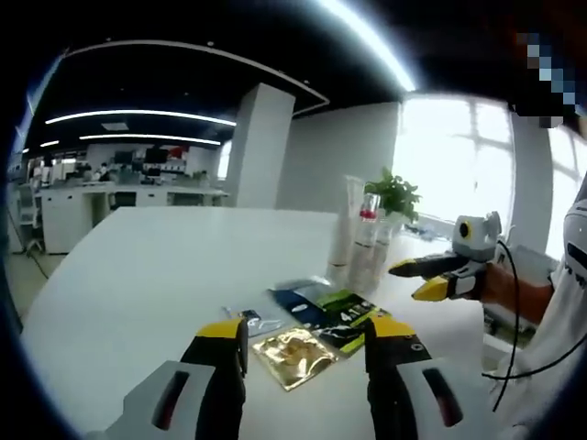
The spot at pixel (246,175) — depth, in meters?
approximately 2.65 meters
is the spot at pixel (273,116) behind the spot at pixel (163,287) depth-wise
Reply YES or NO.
YES
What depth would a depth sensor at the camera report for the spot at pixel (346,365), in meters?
approximately 0.15 meters
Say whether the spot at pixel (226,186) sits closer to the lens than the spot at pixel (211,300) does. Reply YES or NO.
NO
